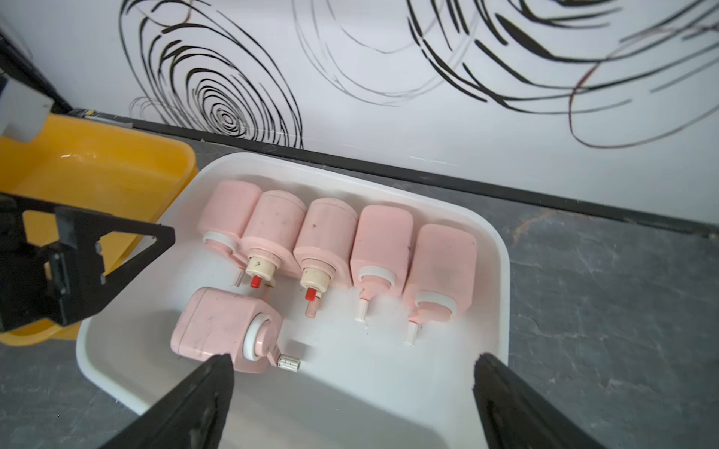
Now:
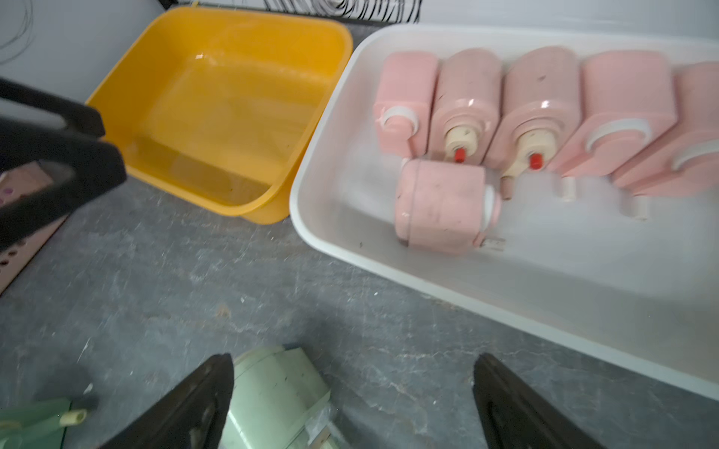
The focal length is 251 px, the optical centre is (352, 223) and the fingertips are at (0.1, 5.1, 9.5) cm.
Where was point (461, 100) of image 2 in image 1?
[252, 237]
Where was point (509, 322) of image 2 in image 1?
out of view
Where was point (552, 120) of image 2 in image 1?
[320, 261]
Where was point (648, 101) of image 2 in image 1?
[388, 254]
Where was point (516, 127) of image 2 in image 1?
[300, 261]
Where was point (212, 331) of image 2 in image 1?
out of view
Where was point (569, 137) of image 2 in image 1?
[348, 270]
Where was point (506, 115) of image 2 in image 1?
[294, 249]
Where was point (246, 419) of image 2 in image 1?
out of view
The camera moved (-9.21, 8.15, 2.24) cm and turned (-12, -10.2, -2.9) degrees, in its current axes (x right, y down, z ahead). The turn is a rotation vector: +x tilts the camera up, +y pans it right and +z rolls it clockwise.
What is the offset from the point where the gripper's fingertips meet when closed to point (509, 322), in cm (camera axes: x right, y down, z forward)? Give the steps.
Same point in image 1: out of view, so can't triangulate
Depth ≈ 16.2 cm
Right of the camera ≈ 10.2 cm
Down from the camera ≈ 6.0 cm
Offset = (right, down, depth) - fingertips = (10.2, 6.0, 16.2) - (0.1, 5.1, 9.5) = (10.1, 0.9, 6.7) cm
Would closing now pinch that exact spot? no
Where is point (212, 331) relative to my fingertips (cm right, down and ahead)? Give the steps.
Same point in image 1: out of view, so can't triangulate
Depth ≈ 27.7 cm
Right of the camera ≈ -15.4 cm
Down from the camera ≈ 11.2 cm
Offset = (right, down, depth) - fingertips = (-15.4, 11.2, 27.7) - (0.1, 5.1, 9.5) = (-15.5, 6.1, 18.2) cm
Would closing now pinch that exact spot? no
